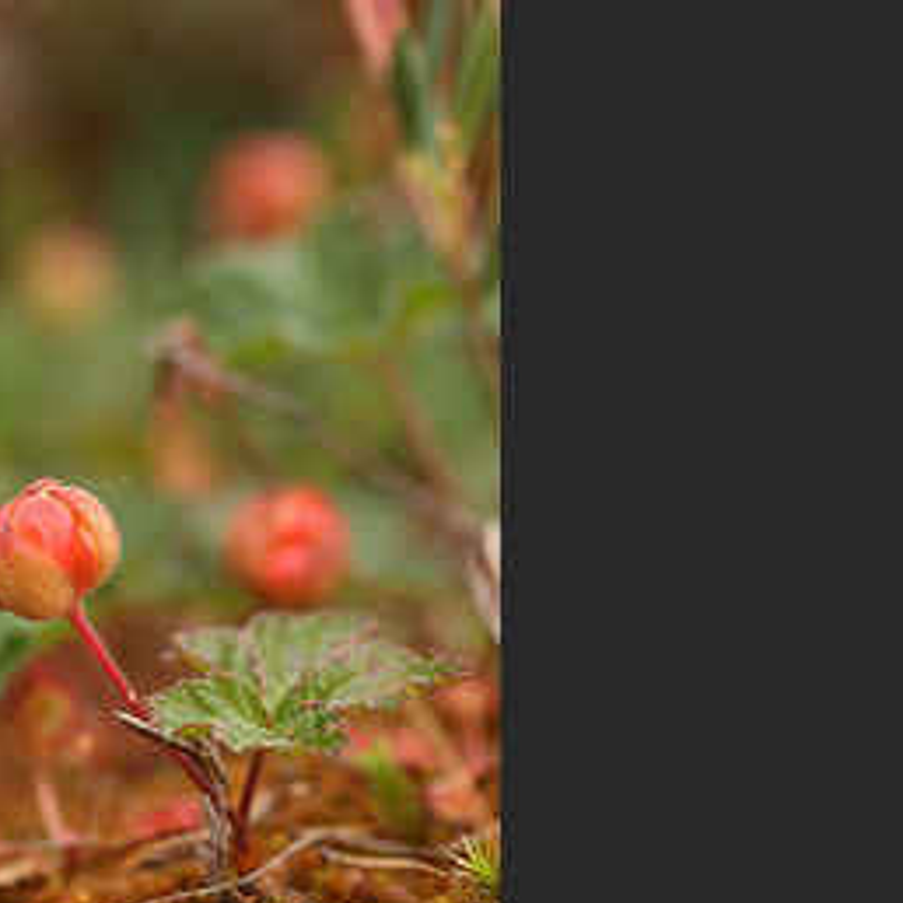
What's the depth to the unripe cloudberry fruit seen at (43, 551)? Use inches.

10.6 inches

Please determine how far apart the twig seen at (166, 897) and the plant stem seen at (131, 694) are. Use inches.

1.2 inches

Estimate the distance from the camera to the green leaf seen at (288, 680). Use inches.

10.7 inches

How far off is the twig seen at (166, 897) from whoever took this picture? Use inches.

11.0 inches

